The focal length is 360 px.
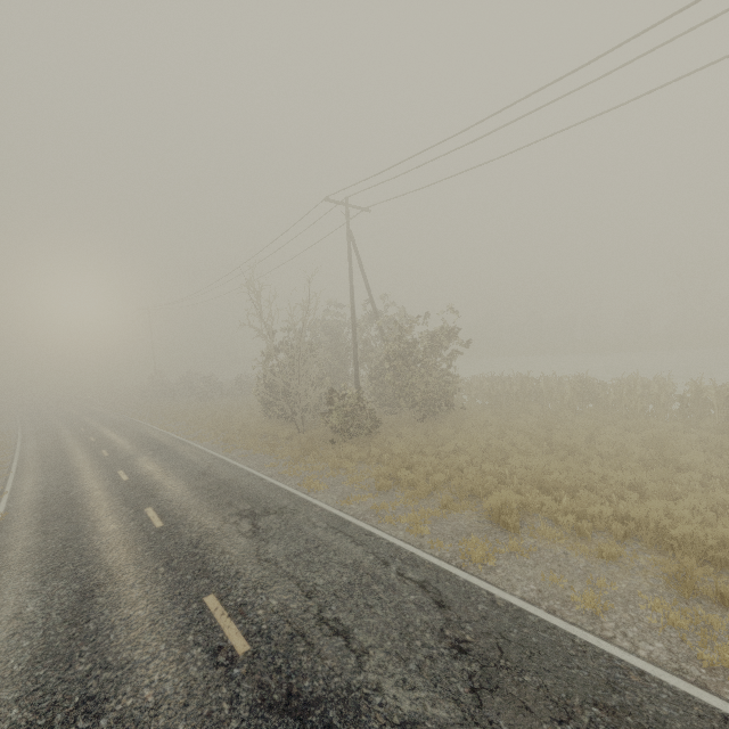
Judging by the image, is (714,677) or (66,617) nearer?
(714,677)

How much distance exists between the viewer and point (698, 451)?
1147 cm

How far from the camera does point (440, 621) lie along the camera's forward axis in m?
5.63

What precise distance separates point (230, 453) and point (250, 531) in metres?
8.95

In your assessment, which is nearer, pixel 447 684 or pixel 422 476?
pixel 447 684

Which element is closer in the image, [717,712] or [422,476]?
[717,712]

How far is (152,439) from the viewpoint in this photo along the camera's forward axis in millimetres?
21797

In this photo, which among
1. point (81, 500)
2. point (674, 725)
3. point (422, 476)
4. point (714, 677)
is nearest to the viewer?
point (674, 725)

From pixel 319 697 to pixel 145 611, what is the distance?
12.9 ft

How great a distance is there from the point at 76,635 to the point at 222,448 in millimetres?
12610

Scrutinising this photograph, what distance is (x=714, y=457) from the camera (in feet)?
34.7

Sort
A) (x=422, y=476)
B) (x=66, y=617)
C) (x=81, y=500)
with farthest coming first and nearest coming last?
(x=81, y=500), (x=422, y=476), (x=66, y=617)

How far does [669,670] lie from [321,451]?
11.6 metres

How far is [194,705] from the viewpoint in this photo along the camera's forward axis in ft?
15.3

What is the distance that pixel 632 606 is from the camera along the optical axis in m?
5.78

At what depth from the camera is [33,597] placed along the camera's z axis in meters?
7.46

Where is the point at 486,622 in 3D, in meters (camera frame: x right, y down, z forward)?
(1.86, 3.92, 5.53)

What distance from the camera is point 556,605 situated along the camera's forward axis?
233 inches

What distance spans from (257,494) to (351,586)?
573 cm

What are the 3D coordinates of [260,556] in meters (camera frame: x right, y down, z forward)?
(-2.26, 4.16, 7.90)

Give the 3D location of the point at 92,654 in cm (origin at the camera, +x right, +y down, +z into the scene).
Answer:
(-427, 456, 573)

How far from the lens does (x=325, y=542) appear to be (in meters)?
8.23
